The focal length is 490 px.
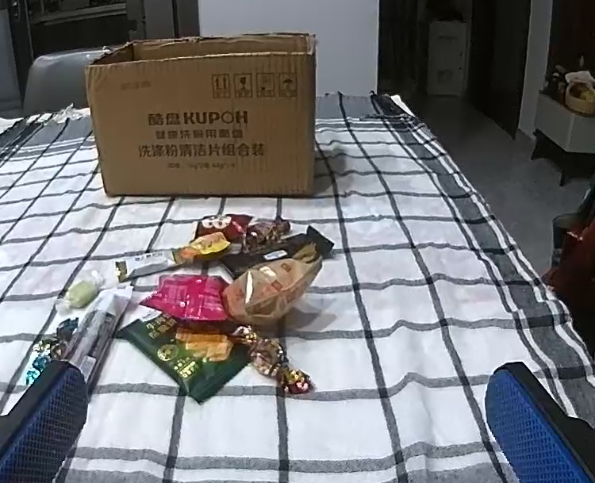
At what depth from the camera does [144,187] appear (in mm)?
514

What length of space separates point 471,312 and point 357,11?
1387mm

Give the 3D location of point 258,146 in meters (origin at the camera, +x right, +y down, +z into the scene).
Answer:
(-0.039, -0.095, 0.483)

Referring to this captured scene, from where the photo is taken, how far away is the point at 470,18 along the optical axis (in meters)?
3.243

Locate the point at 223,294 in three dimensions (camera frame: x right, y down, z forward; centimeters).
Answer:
(-5.2, 3.7, 34.0)

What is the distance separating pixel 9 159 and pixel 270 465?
0.635 meters

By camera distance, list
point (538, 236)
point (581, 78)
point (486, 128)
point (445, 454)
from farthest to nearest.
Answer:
1. point (486, 128)
2. point (581, 78)
3. point (538, 236)
4. point (445, 454)

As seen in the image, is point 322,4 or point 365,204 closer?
point 365,204

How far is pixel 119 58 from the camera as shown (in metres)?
0.528

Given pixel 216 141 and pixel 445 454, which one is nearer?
pixel 445 454

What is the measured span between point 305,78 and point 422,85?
11.242 ft

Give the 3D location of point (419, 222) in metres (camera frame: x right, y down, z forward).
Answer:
(0.118, -0.018, 0.465)

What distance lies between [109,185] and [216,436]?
347mm

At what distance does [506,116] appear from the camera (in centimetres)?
290.8

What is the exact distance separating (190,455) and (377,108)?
2.241 feet

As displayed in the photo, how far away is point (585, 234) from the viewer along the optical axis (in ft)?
1.711

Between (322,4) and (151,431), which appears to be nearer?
(151,431)

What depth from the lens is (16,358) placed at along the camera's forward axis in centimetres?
30.7

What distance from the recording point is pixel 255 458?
0.250 m

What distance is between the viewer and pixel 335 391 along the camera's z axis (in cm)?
29.1

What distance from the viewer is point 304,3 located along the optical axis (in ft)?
4.781

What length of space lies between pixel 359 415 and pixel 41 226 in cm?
38.3

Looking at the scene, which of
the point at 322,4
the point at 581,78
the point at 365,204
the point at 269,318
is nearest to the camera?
the point at 269,318
